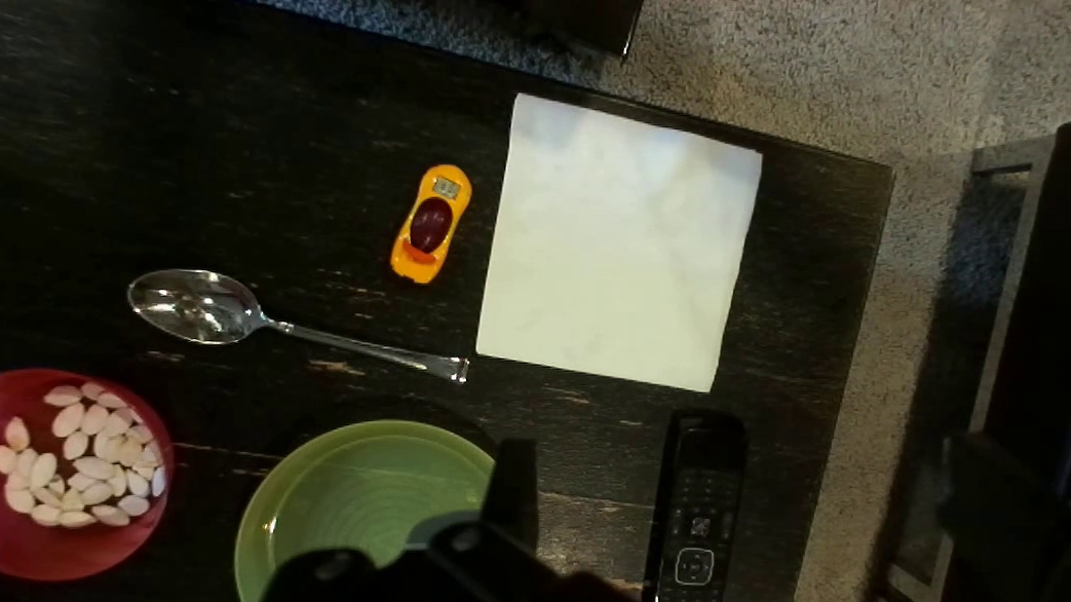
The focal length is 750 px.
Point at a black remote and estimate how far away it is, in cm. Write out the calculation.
Pixel: (699, 515)
Edge pixels: (654, 511), (735, 524)
Apparent span = √((735 - 654)² + (524 - 511)²) = 82 px
Real span ≈ 5.9 cm
Depth = focal length × real span / apparent span = 750 × 5.9 / 82 = 54.0 cm
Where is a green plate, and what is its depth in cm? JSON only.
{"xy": [371, 483], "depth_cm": 49.6}
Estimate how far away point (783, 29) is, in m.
0.886
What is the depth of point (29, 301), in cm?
44.3
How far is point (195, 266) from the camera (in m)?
0.453
